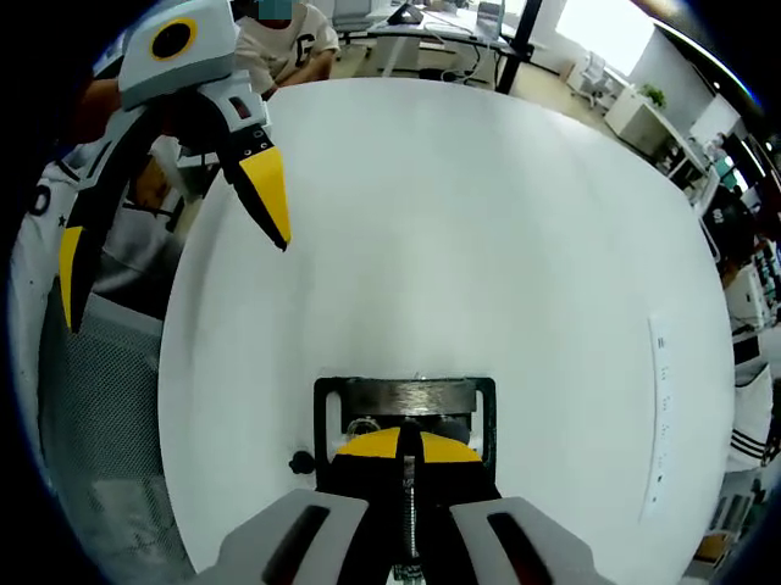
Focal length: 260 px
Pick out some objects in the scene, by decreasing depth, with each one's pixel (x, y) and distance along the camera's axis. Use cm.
1. white office desk: [438, 229], 22.8 cm
2. small black knob: [302, 462], 15.5 cm

